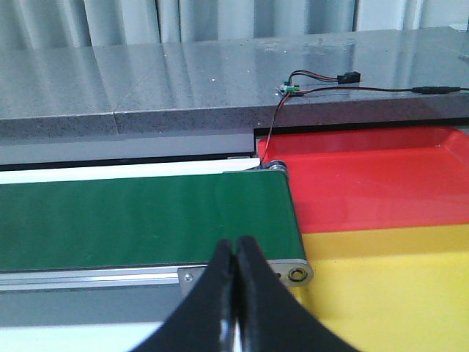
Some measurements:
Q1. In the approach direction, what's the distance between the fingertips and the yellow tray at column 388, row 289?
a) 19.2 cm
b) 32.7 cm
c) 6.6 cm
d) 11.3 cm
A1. a

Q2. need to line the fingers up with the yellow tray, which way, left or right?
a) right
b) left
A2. a

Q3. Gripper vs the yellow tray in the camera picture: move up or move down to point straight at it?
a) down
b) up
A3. a

